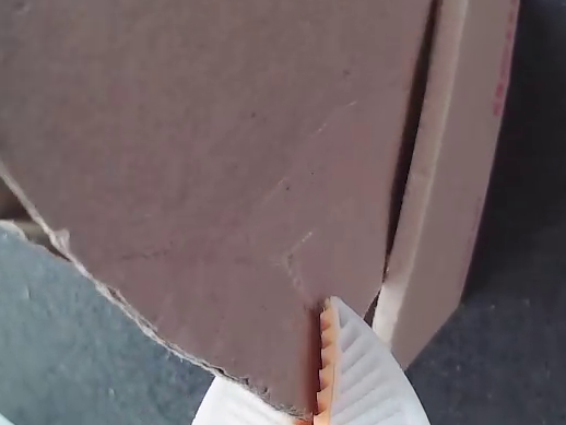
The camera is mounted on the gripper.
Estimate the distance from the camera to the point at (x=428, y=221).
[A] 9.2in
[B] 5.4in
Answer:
B
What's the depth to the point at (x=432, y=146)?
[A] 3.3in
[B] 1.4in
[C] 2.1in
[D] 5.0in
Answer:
D
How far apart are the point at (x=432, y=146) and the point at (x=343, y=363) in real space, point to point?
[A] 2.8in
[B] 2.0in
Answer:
B
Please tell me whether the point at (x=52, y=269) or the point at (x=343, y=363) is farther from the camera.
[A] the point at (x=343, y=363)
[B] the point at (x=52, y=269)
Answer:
B
